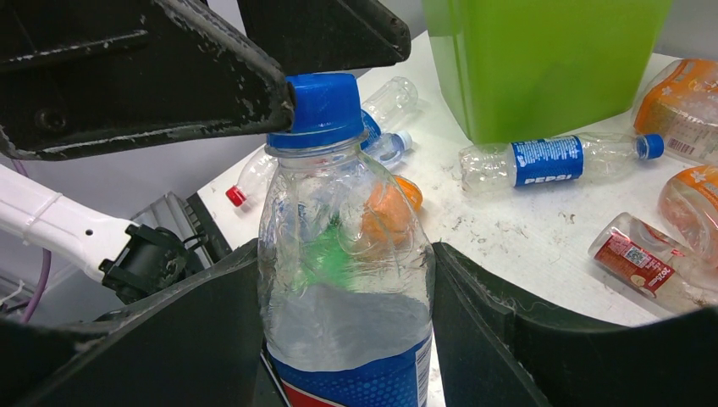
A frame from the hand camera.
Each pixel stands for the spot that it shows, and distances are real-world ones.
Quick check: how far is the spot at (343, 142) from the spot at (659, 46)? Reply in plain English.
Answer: The spot at (343, 142) and the spot at (659, 46) are 71.7 cm apart.
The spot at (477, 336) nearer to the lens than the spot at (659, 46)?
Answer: yes
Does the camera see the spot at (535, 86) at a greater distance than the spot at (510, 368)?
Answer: yes
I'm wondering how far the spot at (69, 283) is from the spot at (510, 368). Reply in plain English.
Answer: Going straight from the spot at (510, 368) to the spot at (69, 283) covers 78.3 cm.
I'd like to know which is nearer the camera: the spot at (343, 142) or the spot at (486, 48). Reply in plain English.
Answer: Of the spot at (343, 142) and the spot at (486, 48), the shallower in depth is the spot at (343, 142).
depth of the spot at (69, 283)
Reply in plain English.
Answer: From the viewpoint of this photo, the spot at (69, 283) is 63.5 cm away.
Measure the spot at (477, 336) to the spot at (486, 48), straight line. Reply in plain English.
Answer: Straight-line distance, the spot at (477, 336) to the spot at (486, 48): 40.1 cm.
